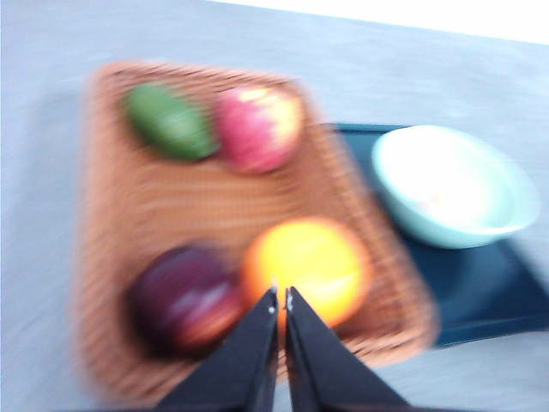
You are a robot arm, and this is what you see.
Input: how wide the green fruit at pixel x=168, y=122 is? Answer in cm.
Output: Around 4.5 centimetres
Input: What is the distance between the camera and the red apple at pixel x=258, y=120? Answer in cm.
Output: Around 31.9 centimetres
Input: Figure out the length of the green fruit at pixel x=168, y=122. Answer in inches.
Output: Around 3.3 inches
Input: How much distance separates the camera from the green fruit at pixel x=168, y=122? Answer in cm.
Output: Around 31.8 centimetres
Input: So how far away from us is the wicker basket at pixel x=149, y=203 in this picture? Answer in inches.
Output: Around 12.4 inches
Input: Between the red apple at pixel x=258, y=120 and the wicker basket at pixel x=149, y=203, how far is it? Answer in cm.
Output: Around 11.1 centimetres
